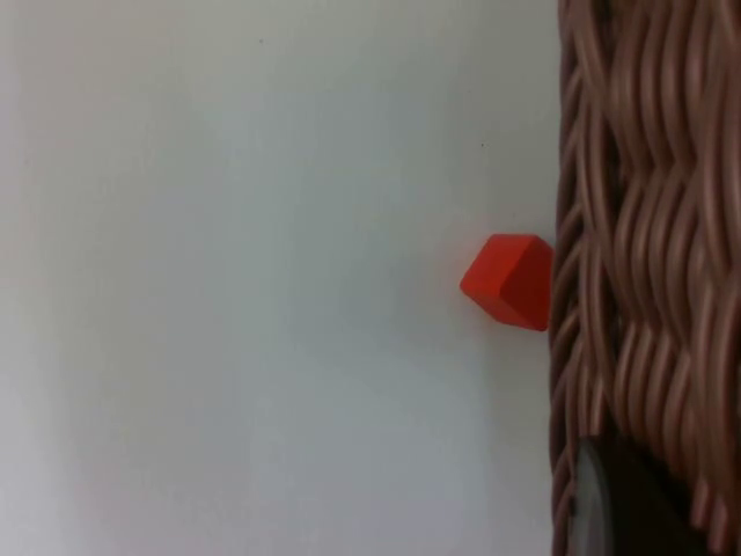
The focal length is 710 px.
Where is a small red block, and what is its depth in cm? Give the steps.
Position in the image: (510, 282)
Edge pixels: (503, 323), (508, 234)
Apparent size = √((508 - 503)² + (323 - 234)²) = 89 px
True size ≈ 3.9 cm
Depth = focal length · true size / apparent size = 710 · 3.9 / 89 = 31.1 cm
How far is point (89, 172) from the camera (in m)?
0.251
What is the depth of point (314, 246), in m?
0.287
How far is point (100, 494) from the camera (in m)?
0.258
